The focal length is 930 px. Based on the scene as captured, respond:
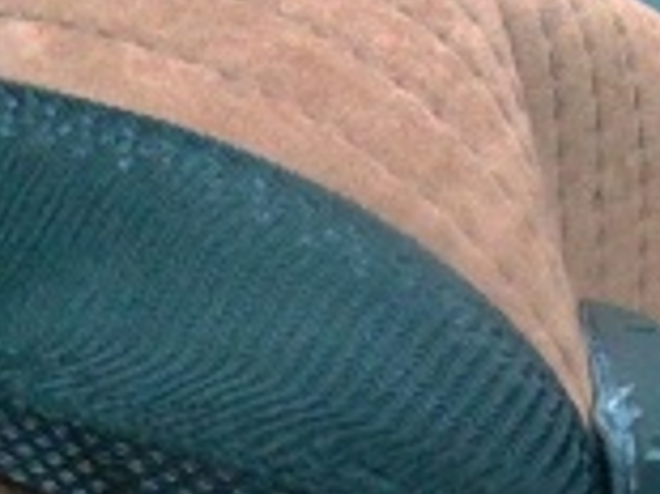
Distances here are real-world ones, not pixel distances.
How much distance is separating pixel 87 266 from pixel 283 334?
0.018 meters

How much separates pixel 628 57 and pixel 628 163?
0.017 m

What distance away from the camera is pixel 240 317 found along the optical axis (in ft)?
0.243

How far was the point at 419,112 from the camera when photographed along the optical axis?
97 millimetres

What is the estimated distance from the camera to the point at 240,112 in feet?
0.301

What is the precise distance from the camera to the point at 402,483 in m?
0.067

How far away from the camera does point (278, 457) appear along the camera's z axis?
68mm

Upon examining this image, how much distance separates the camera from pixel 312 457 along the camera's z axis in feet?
0.224

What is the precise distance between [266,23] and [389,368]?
45mm

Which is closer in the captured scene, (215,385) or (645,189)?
(215,385)

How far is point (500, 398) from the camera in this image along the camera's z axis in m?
0.070

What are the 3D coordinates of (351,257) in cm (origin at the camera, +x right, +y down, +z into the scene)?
(0.2, 0.1, 7.5)

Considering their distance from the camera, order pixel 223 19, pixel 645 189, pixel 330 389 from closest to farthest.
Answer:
pixel 330 389, pixel 223 19, pixel 645 189

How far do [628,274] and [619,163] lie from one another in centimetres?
1.7

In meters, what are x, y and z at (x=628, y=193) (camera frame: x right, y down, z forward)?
(0.044, -0.008, 0.135)

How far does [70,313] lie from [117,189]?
11 millimetres

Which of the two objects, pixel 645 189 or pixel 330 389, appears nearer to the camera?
pixel 330 389

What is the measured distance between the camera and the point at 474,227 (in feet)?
0.296

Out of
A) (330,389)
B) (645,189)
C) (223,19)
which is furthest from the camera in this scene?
(645,189)

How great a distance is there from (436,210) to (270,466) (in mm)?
33

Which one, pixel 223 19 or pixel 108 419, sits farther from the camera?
pixel 223 19

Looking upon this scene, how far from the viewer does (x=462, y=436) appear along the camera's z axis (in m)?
0.069

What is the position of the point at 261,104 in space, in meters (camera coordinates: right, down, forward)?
(-0.006, -0.014, 0.093)
